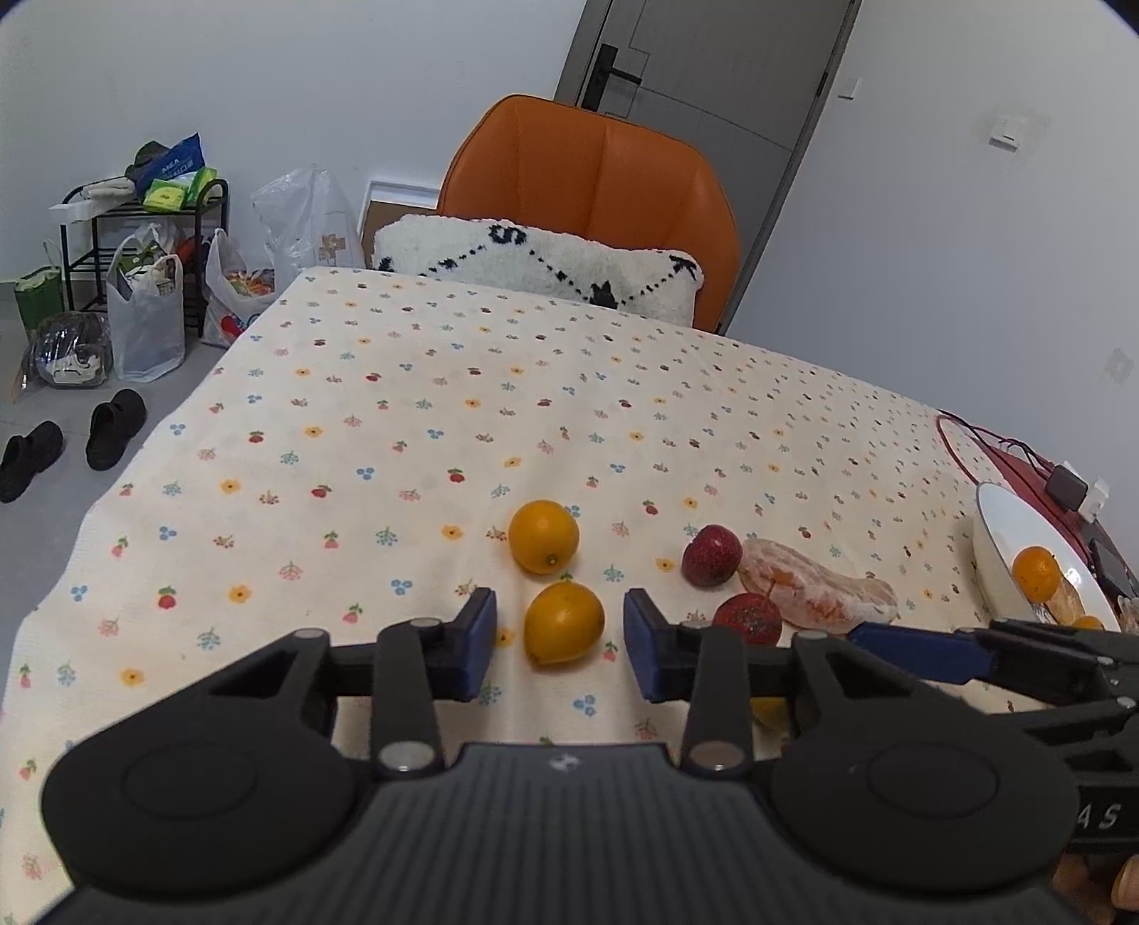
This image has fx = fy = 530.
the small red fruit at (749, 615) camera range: 176mm
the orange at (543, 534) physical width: 24mm
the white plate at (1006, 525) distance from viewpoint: 311mm
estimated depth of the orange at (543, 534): 179mm
